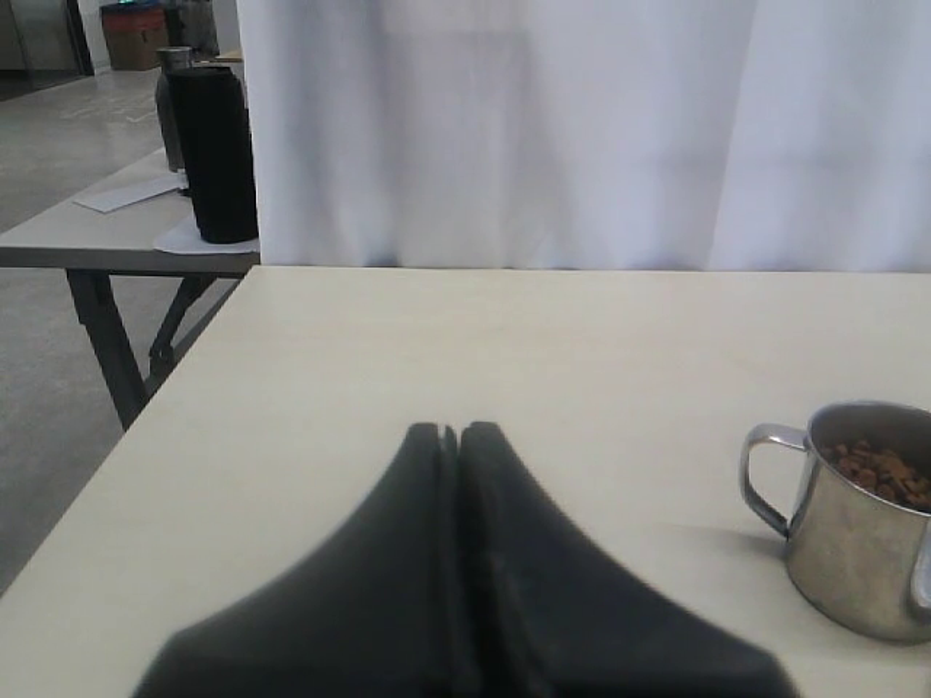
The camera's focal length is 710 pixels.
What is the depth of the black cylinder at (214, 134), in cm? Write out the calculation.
Physical size ≈ 16.5 cm
Edge pixels: (201, 67), (236, 241)
Size in the image = √((236 − 201)² + (241 − 67)²) = 177 px
Distance from the camera = focal length × physical size / size in the image = 710 × 16.5 / 177 = 66.2 cm
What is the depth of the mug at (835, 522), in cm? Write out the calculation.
Physical size ≈ 10.1 cm
Edge pixels: (835, 404), (835, 620)
Size in the image = 620 − 404 = 216 px
Distance from the camera = focal length × physical size / size in the image = 710 × 10.1 / 216 = 33.2 cm
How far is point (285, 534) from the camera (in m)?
0.386
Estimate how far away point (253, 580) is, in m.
0.358
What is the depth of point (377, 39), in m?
0.576
